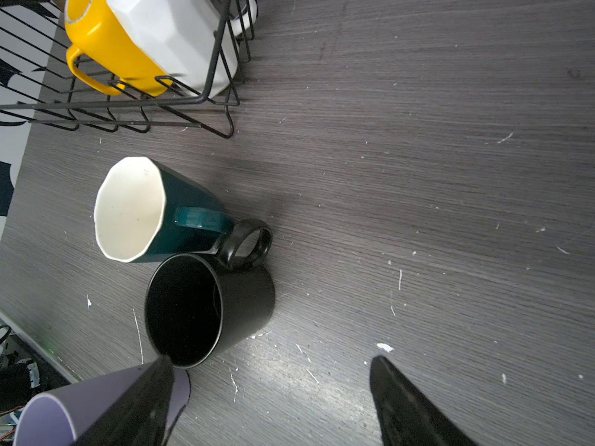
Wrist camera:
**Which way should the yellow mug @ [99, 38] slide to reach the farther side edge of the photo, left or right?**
right

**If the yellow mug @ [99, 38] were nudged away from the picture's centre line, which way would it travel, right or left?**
left

